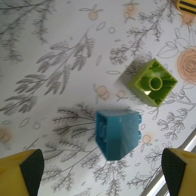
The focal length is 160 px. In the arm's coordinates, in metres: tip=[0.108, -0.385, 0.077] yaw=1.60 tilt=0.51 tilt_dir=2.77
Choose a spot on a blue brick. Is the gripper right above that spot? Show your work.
Blue brick: pixel (117, 134)
Going straight down, the gripper lands at: (88, 134)
Gap right in the picture ≈ 0.014 m
Gap up in the picture ≈ 0.009 m
Picture right, in the arm's axes = (cos(yaw), sin(yaw)) = (cos(1.60), sin(1.60)) = (-0.029, 1.000)
Picture up, in the arm's axes = (-sin(yaw), cos(yaw)) = (-1.000, -0.029)
Move = gap right × picture right + gap up × picture up = 0.014 × (-0.029, 1.000) + 0.009 × (-1.000, -0.029) = (-0.009, 0.014) m
New position = tip + move = (0.108, -0.385) + (-0.009, 0.014) = (0.099, -0.371) m
Length of the move = √((-0.009)² + 0.014²) = 0.017 m
Lined up (within 0.02 m)? 0.017 < 0.02, so yes
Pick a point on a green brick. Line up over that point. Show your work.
Green brick: pixel (153, 82)
Going straight down, the gripper lands at: (88, 134)
Gap right in the picture ≈ 0.061 m
Gap up in the picture ≈ 0.050 m
Picture right, in the arm's axes = (cos(yaw), sin(yaw)) = (cos(1.60), sin(1.60)) = (-0.029, 1.000)
Picture up, in the arm's axes = (-sin(yaw), cos(yaw)) = (-1.000, -0.029)
Move = gap right × picture right + gap up × picture up = 0.061 × (-0.029, 1.000) + 0.050 × (-1.000, -0.029) = (-0.052, 0.060) m
New position = tip + move = (0.108, -0.385) + (-0.052, 0.060) = (0.056, -0.325) m
Length of the move = √((-0.052)² + 0.060²) = 0.079 m
Lined up before moving (within 0.02 m)? 0.079 ≥ 0.02, so no
